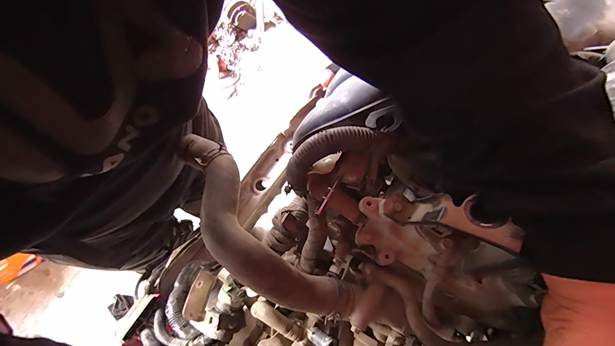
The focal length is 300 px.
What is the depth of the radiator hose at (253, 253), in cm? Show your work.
Edges: (180, 146), (344, 318)
Real span ≈ 28.2 cm
Span in the image = √((344 - 180)² + (318 - 146)²) = 238 px
Distance = focal length × real span / span in the image = 300 × 28.2 / 238 = 35.5 cm
